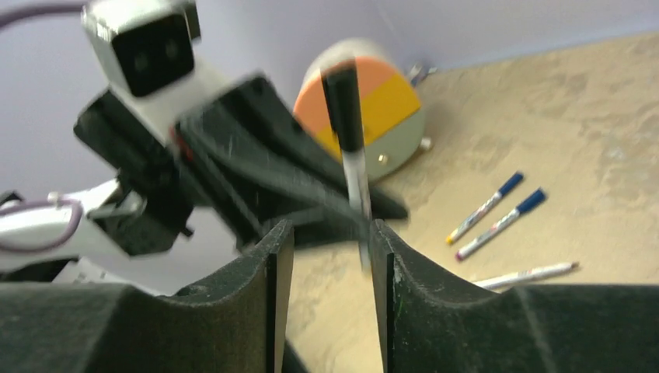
Question: How far forward of the tool tip is the white pen at pixel (543,272), along the tool axis in cm?
Answer: Approximately 7.9 cm.

